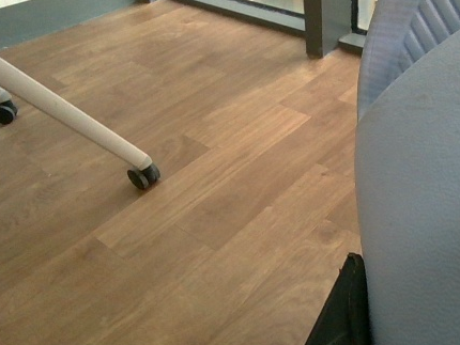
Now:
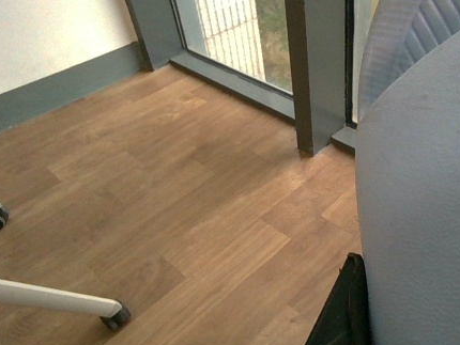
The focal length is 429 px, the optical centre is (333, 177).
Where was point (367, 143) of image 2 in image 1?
moved
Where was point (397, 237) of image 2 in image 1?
moved
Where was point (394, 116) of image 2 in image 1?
moved
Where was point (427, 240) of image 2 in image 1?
moved
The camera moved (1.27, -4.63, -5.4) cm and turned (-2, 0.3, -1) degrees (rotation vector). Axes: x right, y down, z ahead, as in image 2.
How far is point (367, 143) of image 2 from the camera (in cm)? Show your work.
Match in image 1: it moved, so can't triangulate
Depth ≈ 9.0 cm
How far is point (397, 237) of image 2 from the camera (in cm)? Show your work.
Match in image 1: it moved, so can't triangulate
Depth ≈ 7.8 cm
